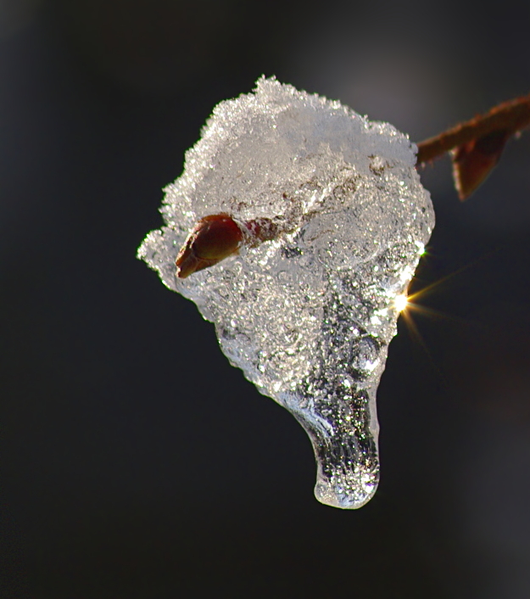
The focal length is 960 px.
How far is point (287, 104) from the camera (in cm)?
7.3
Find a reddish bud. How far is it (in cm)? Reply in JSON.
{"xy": [477, 161], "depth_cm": 8.1}
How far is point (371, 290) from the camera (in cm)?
7.2
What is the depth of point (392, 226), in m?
0.07
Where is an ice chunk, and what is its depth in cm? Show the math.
Location: (308, 265)
Edge pixels: (274, 81), (348, 506)
Span in pixels = sqrt((348 - 274)^2 + (506 - 81)^2) = 431 px
Actual span: about 3.2 cm
Depth = focal length * actual span / span in pixels = 960 * 3.2 / 431 = 7.1 cm
